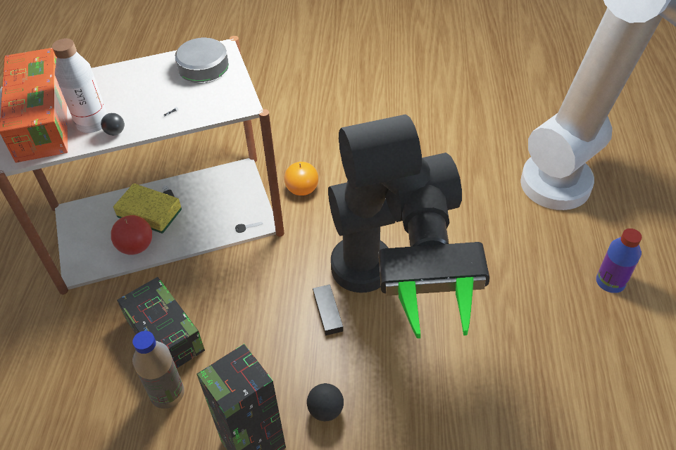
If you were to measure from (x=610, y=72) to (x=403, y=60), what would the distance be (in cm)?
63.9

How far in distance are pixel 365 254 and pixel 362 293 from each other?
8.7cm

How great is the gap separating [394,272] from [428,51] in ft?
3.071

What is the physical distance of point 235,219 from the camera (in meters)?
1.346

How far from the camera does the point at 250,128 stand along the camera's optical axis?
1.386 meters

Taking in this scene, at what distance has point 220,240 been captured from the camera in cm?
131.2

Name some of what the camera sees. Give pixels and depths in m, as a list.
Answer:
- ball (113, 124): 1.051 m
- key (243, 227): 1.328 m

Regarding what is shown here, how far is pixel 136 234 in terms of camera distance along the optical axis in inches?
49.25

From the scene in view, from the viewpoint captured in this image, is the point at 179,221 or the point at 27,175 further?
the point at 27,175

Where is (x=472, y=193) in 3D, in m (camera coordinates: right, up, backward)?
(0.266, 0.063, -1.387)

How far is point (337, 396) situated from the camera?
1057mm

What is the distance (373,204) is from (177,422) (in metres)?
0.454

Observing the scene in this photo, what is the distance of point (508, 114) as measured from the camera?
1536 mm

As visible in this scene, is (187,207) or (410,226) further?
(187,207)

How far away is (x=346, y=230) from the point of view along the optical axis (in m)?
1.112

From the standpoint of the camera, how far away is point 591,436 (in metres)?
1.058

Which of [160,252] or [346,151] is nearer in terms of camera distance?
[346,151]

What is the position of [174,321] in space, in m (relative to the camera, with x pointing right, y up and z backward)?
(-0.264, -0.156, -1.132)
